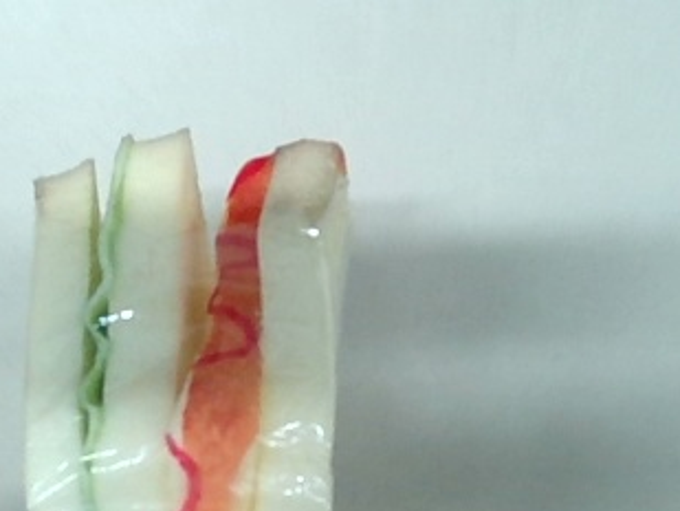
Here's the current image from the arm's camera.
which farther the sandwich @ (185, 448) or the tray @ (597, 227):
the tray
